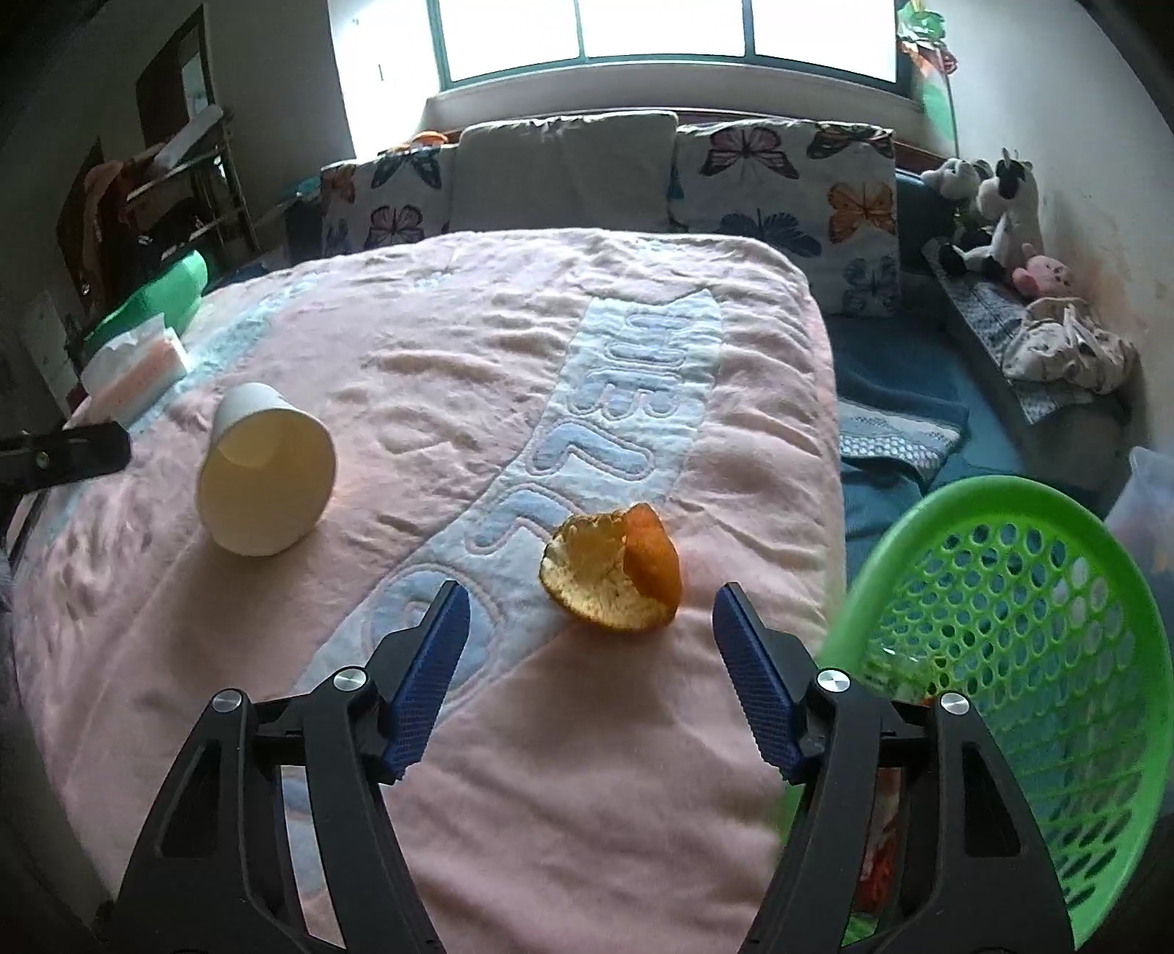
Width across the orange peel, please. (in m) 0.044
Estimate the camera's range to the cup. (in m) 0.166
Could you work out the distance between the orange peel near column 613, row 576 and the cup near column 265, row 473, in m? 0.159
